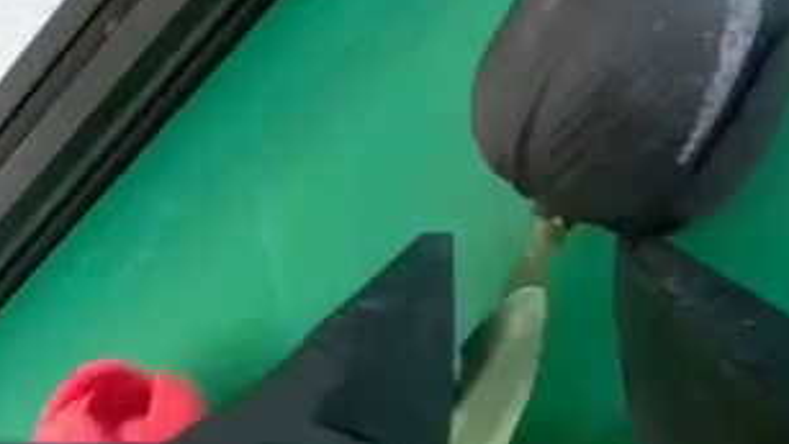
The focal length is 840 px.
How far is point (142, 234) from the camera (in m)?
0.159
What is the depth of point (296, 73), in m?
0.147
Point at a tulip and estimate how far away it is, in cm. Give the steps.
Position in the image: (654, 34)
Endpoints: (515, 0), (765, 153)
Apparent span = sqrt((765 - 515)^2 + (153 - 0)^2) = 293 px
Real span ≈ 3.5 cm
Distance from the camera = focal length * real span / apparent span = 840 * 3.5 / 293 = 10.0 cm
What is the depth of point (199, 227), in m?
0.153
